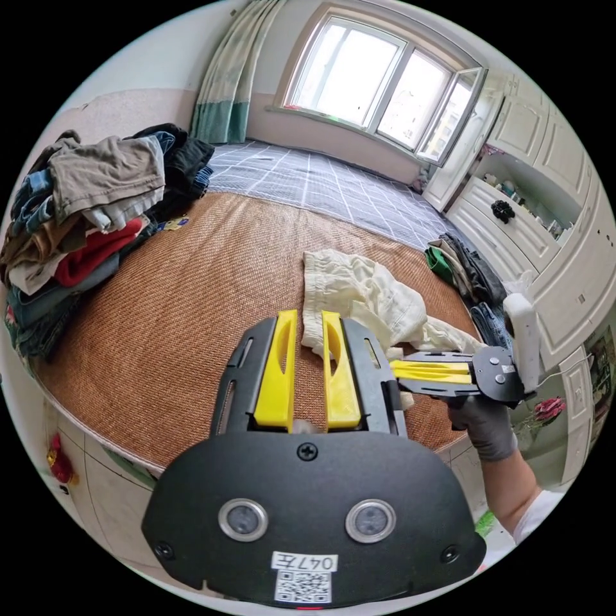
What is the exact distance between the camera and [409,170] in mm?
3115

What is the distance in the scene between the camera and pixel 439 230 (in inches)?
87.64

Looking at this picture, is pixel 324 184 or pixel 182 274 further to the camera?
pixel 324 184

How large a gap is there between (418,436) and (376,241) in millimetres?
1247

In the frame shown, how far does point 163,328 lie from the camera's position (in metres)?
0.45

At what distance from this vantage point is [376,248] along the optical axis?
3.868 feet

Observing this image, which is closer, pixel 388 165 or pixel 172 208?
pixel 172 208

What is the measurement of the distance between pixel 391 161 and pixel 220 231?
4.41 meters

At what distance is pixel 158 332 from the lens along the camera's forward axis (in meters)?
0.44

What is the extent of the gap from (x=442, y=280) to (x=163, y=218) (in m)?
1.95

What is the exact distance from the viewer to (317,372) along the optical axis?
1.773 ft

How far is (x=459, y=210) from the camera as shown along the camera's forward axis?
2356 mm

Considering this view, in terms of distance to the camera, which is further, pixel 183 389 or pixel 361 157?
pixel 361 157

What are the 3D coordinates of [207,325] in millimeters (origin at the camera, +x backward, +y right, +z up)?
(-511, -321, -33)

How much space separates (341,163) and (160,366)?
4.26 metres

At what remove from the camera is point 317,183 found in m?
1.70

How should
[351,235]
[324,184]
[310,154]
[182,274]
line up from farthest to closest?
[310,154] > [324,184] > [351,235] > [182,274]

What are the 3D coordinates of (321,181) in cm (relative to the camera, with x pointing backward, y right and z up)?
(-178.7, 12.6, 154.8)

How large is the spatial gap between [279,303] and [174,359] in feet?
1.29

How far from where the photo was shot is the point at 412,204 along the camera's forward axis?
103.45 inches

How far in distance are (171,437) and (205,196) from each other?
130.6 cm

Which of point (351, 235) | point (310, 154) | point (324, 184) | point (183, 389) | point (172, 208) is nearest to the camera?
point (183, 389)

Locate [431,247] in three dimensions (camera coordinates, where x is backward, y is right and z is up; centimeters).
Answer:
(-130.0, 103.7, 57.4)
